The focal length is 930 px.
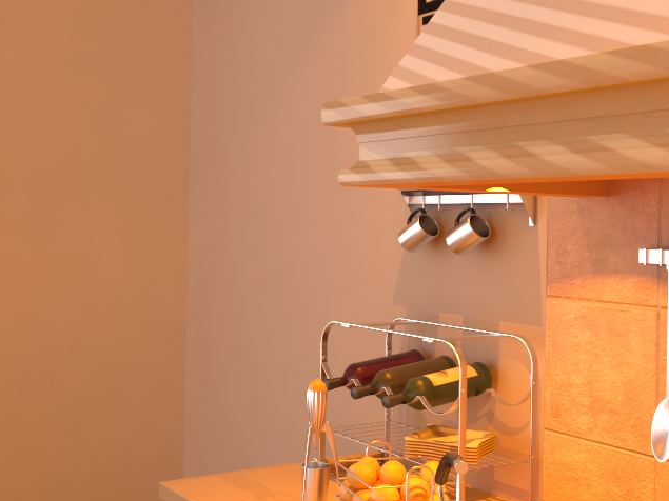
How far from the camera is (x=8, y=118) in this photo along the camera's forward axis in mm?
3128

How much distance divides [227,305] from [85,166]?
704mm

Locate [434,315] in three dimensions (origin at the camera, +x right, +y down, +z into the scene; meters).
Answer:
(0.25, 0.16, 2.33)

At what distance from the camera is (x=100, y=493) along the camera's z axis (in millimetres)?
3358

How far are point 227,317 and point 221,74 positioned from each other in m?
0.86

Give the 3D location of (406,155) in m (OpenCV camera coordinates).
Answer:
(0.10, -0.14, 1.35)

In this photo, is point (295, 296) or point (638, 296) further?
point (295, 296)

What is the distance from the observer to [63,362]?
3265mm

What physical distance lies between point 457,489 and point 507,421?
75cm

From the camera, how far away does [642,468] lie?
1635 millimetres

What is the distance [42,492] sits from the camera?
324 centimetres

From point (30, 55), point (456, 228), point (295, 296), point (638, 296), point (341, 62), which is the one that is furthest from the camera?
point (30, 55)

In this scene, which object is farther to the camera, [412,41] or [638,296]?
[412,41]

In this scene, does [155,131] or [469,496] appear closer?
[469,496]

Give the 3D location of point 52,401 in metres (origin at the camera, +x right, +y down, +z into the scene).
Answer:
(-0.98, 0.52, 3.25)

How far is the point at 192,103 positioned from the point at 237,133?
39 cm

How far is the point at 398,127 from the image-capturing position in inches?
53.5

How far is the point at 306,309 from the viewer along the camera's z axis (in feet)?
9.25

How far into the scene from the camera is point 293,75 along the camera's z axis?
2884mm

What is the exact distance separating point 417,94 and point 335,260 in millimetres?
1450

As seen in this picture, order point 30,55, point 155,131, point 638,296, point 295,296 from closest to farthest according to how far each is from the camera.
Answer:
1. point 638,296
2. point 295,296
3. point 30,55
4. point 155,131

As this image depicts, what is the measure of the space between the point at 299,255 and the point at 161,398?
0.98 metres

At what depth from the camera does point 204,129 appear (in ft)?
11.2
